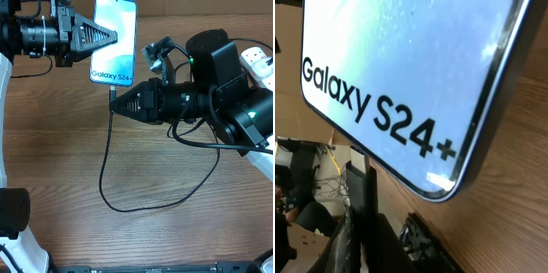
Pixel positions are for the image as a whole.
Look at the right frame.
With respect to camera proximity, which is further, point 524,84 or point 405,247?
point 405,247

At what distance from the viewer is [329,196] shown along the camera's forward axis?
3234 millimetres

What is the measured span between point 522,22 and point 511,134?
1.427ft

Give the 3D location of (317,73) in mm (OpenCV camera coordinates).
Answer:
(-32, -22, 81)

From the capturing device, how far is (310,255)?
0.279 metres

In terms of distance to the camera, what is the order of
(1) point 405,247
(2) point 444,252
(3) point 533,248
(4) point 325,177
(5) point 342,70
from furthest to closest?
(4) point 325,177, (1) point 405,247, (2) point 444,252, (3) point 533,248, (5) point 342,70

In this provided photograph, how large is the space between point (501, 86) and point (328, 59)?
0.179 feet

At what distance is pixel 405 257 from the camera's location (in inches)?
2.47

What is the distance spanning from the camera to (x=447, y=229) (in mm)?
529

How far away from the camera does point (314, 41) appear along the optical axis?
8.0 centimetres

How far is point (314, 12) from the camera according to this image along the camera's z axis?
78 millimetres

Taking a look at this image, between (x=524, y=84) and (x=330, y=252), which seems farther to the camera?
(x=524, y=84)

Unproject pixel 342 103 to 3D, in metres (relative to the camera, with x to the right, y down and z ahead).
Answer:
(-0.021, -0.010, 0.073)

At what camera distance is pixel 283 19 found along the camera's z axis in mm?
638

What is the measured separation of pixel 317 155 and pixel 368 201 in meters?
3.913

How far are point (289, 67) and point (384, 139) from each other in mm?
768

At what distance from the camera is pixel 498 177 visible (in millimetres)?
455

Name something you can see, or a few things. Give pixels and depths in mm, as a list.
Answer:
- connector [361,198]: 86 mm
- phone [411,68]: 54 mm
